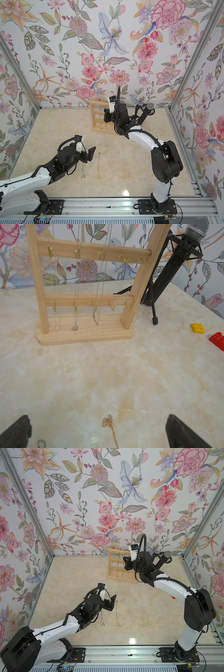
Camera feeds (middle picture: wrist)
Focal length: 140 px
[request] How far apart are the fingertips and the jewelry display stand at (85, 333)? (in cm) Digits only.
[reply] 26
